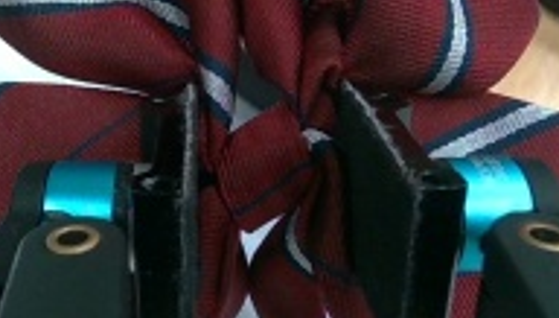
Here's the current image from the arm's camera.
The depth of the spot at (347, 226) is 3.8 in.
The estimated distance from the spot at (53, 272) to the spot at (225, 51) is 1.8 in.
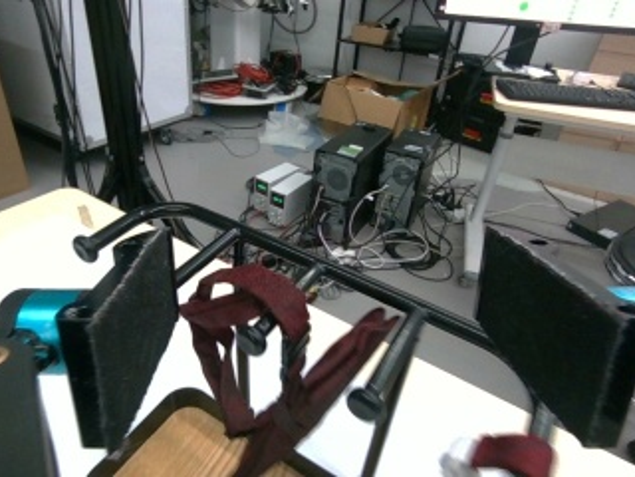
The depth of the spot at (308, 209) is 66.4 in.
The estimated distance from the spot at (207, 177) to the spot at (471, 50) is 74.1 in.
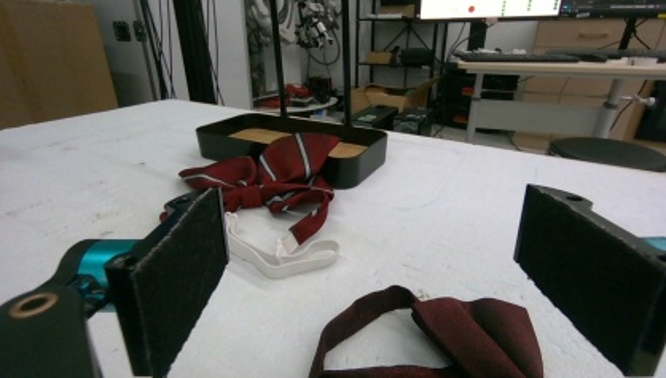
The depth of the spot at (39, 190) is 12.3 in.
The estimated distance from the spot at (97, 85) to the spot at (609, 198) is 83.1 in.
